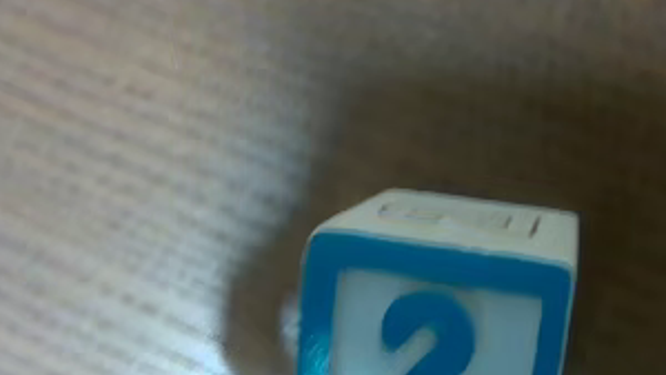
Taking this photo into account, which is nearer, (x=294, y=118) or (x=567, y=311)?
(x=567, y=311)

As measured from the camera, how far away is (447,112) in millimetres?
103

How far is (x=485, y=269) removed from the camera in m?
0.07

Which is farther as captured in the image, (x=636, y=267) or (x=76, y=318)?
(x=76, y=318)

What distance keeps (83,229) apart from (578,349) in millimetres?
81

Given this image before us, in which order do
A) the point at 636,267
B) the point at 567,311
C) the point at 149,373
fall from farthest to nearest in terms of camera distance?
the point at 149,373, the point at 636,267, the point at 567,311

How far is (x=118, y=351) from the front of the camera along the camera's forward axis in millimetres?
127

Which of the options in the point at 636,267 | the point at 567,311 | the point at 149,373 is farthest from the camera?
the point at 149,373

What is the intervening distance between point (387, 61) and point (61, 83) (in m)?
0.05

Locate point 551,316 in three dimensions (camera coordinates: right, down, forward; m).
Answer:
(0.023, 0.013, 0.072)

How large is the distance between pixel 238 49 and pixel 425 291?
2.12 inches

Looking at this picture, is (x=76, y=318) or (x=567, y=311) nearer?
(x=567, y=311)

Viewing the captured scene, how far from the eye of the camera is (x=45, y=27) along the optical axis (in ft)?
0.40

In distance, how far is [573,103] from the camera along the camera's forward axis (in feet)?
0.32

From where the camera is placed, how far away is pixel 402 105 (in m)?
0.11

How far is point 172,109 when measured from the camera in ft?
0.39

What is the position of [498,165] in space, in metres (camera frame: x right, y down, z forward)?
(0.024, -0.003, 0.102)

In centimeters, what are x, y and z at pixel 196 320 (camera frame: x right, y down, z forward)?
(-2.1, 2.1, 12.1)

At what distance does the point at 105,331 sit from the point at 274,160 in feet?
0.14

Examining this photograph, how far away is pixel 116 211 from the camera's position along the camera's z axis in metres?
0.12

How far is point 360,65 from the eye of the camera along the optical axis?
0.351 feet

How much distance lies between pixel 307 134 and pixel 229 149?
1.3 centimetres
